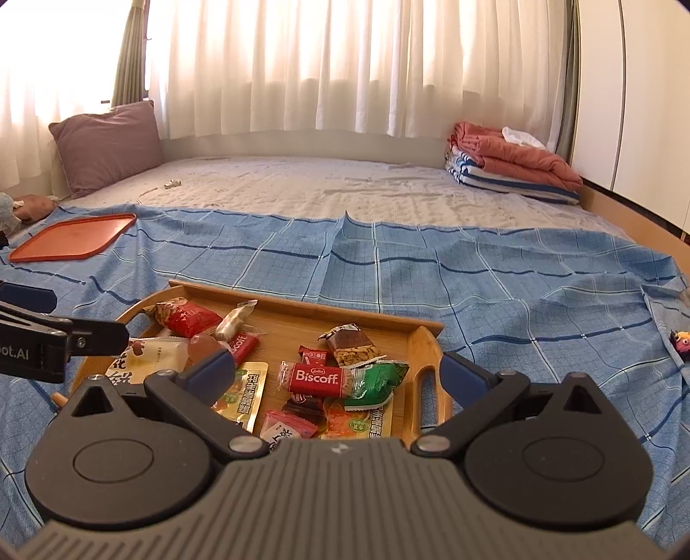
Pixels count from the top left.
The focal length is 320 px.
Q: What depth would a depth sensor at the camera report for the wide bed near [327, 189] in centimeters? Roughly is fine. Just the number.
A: 100
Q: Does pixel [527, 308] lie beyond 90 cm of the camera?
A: no
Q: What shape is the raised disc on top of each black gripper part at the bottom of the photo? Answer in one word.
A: Round
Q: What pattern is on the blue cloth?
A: Lines forming a check pattern
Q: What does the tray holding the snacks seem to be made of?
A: Wood
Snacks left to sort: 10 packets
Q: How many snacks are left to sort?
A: 10 packets
